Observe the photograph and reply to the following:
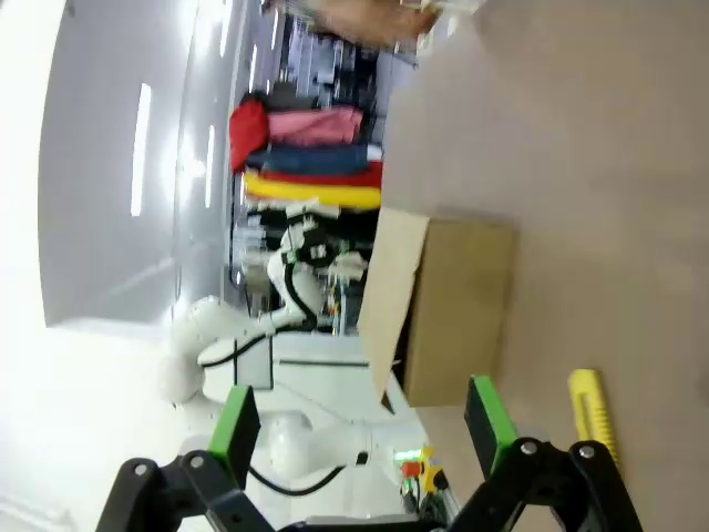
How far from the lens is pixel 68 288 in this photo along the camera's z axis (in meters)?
2.094

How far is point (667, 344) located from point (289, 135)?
6.676ft

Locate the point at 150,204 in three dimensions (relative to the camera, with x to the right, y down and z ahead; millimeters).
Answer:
(-1925, -657, 3383)

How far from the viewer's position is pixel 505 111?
361 mm

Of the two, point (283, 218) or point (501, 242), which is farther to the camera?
point (283, 218)

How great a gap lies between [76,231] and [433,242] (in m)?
2.643

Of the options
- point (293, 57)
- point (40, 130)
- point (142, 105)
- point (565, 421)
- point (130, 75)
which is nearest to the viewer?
point (565, 421)

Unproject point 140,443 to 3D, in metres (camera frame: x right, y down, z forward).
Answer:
(-1.181, 0.928, 1.841)

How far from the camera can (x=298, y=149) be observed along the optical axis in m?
1.953

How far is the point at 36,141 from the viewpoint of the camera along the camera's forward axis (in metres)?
1.619

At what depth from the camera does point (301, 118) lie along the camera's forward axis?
1.978 metres

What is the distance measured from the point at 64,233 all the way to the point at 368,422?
222.2 cm

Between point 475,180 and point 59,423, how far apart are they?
2.567 metres

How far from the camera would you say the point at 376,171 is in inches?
76.61

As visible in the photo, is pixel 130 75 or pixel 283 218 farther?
pixel 130 75

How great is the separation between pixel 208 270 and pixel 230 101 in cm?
265.1

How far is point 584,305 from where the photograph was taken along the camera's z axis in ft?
0.801

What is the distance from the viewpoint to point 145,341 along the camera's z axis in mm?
1844

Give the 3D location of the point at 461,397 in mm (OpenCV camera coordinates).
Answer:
(107, 124, 384)

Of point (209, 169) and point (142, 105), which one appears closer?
point (142, 105)

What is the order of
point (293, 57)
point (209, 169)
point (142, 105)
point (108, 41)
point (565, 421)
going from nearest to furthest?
point (565, 421), point (108, 41), point (142, 105), point (209, 169), point (293, 57)

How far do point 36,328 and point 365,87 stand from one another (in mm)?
6123

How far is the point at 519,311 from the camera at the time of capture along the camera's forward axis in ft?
1.107
